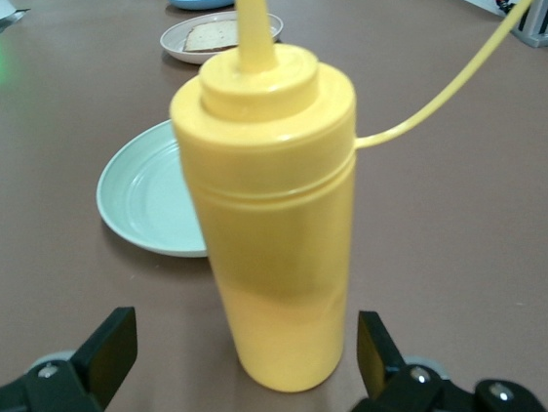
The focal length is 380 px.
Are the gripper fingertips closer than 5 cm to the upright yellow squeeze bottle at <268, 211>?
no
